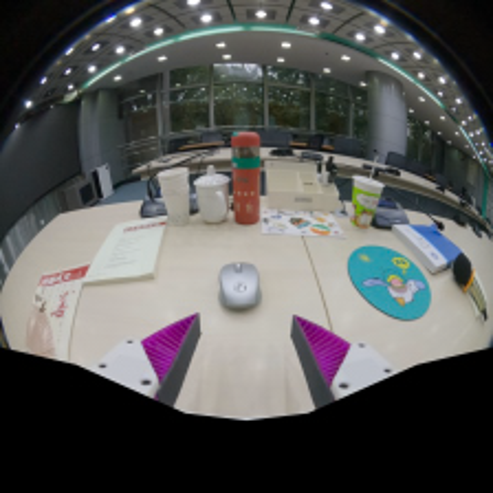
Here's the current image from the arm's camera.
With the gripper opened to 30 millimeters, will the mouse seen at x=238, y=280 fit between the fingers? No
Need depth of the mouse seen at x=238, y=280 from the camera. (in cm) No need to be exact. 28 centimeters
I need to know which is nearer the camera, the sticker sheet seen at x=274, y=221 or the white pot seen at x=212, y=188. The white pot
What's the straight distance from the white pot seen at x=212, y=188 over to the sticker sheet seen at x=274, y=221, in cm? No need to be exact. 18 centimeters
